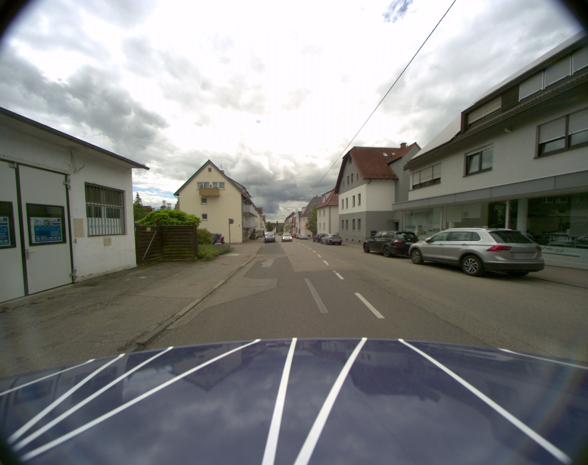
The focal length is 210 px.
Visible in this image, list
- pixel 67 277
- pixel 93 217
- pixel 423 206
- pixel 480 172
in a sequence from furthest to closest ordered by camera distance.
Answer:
pixel 423 206, pixel 480 172, pixel 93 217, pixel 67 277

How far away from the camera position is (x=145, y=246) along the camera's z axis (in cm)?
961

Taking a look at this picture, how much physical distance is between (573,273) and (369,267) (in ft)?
22.5

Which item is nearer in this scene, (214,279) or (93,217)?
(214,279)

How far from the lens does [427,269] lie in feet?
28.6

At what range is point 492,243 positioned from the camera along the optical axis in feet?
21.0

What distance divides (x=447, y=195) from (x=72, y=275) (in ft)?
62.4

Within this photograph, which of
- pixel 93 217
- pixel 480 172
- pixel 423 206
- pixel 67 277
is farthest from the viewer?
pixel 423 206

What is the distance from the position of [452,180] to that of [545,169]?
4.87 metres

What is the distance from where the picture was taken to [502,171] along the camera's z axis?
34.3 feet

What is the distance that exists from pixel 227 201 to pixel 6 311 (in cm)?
3168

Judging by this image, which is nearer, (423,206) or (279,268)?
(279,268)

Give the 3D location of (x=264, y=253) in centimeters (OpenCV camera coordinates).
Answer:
(-258, 159, 1757)

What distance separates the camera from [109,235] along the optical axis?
7.75 meters

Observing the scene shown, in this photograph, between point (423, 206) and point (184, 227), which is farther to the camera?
point (423, 206)

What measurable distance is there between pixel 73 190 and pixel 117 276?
3280 millimetres

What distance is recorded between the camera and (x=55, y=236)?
5.75 metres

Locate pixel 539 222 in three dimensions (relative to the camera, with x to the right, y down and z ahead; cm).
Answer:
(1415, -71, 1194)

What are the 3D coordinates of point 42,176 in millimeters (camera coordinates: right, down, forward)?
(-6644, -1525, 5434)

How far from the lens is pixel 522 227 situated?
9.72 m

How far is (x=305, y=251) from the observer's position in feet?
54.4

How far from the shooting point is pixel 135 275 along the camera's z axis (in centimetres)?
813

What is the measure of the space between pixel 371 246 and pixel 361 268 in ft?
19.3
